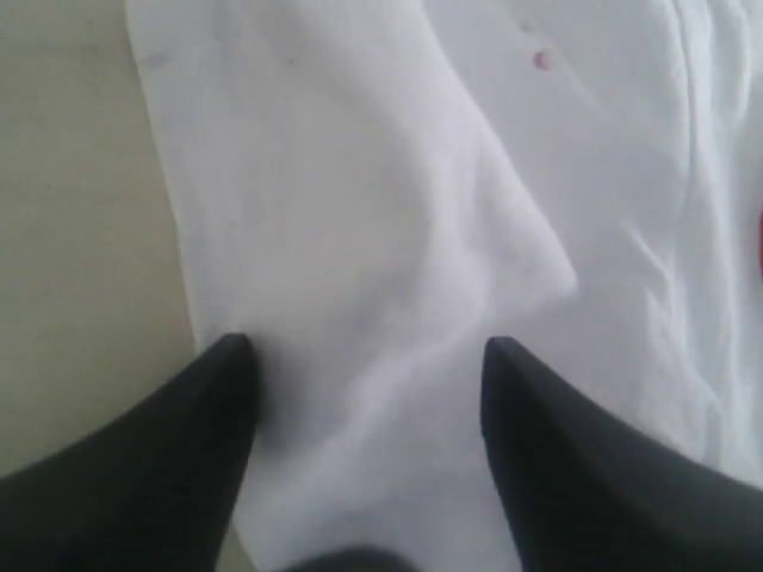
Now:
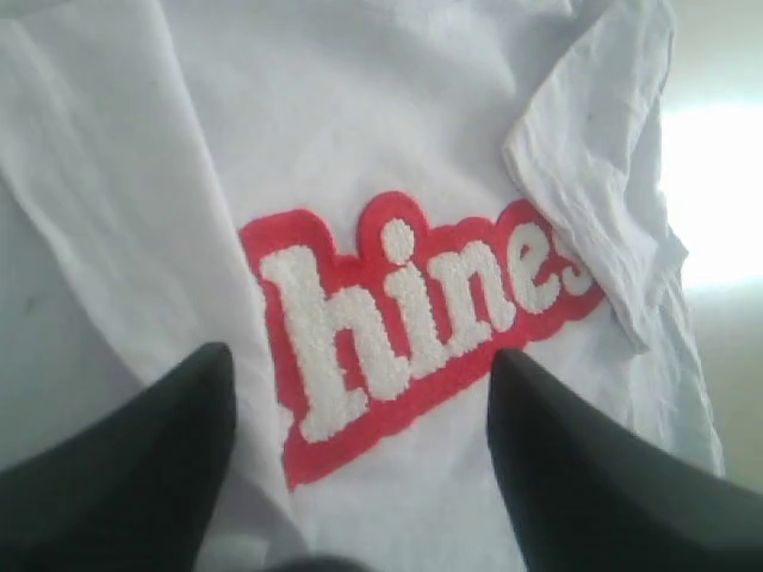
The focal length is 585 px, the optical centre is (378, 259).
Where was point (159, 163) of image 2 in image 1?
out of view
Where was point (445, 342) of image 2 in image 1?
out of view
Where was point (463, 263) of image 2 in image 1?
out of view
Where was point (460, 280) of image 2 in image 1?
out of view
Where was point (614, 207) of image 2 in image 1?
out of view
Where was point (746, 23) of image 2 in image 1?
out of view
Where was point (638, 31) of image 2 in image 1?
out of view
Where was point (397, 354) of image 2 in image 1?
out of view
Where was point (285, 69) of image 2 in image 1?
out of view
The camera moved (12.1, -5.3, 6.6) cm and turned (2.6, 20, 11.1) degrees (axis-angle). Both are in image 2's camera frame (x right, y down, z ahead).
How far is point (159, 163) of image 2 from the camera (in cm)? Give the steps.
In image 1: out of view, so can't triangulate
Depth by eye: about 16.8 cm
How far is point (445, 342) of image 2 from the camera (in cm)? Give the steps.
In image 1: out of view, so can't triangulate
Depth by eye: about 23.6 cm
